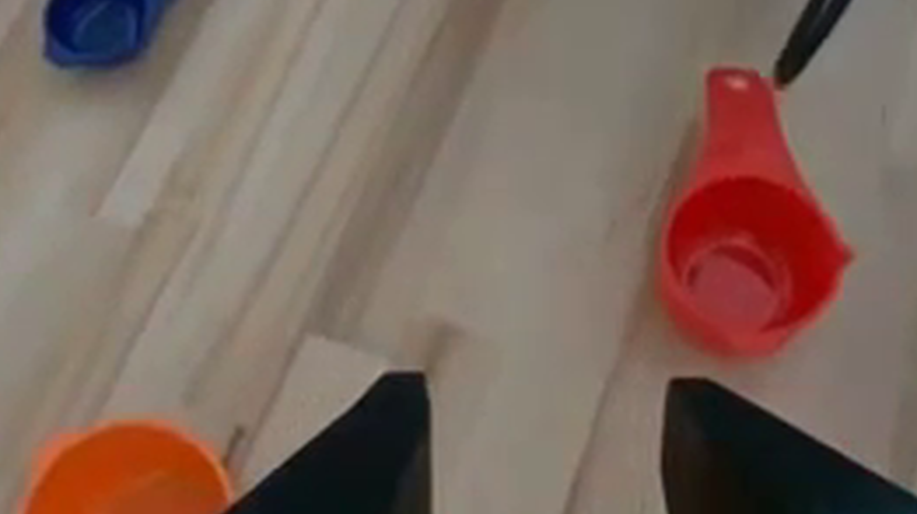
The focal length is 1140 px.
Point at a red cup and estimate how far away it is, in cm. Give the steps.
Pixel: (757, 253)
Edges: (724, 354), (787, 143)
Size in pixels = √((787 - 724)² + (354 - 143)²) = 220 px
Physical size ≈ 10.0 cm
Distance from the camera = focal length · physical size / size in pixels = 1140 · 10.0 / 220 = 51.8 cm
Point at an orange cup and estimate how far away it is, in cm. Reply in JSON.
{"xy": [127, 491], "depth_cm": 45.9}
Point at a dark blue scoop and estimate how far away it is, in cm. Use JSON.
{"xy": [113, 1], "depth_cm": 57.9}
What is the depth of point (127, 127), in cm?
56.3
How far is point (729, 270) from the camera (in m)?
0.515
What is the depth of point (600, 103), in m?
0.565
